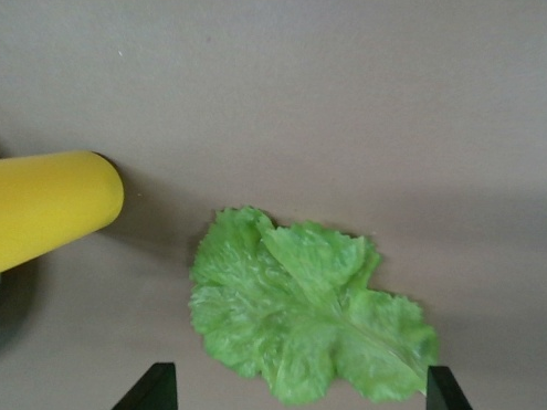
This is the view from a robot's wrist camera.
The lateral shift required before the jaws line up with the green lettuce leaf is 0.02 m to the left.
The approach-axis offset between the TCP and the green lettuce leaf is 0.09 m.
